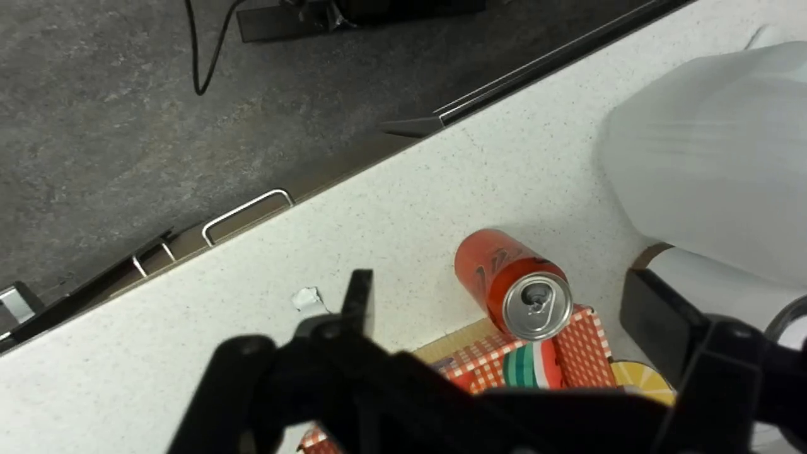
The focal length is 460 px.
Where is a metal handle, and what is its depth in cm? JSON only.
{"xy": [239, 209], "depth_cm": 52.1}
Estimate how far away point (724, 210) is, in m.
0.319
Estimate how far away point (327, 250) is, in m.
0.434
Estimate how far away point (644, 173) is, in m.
0.386
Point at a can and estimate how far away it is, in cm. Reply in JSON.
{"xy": [517, 284], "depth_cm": 33.8}
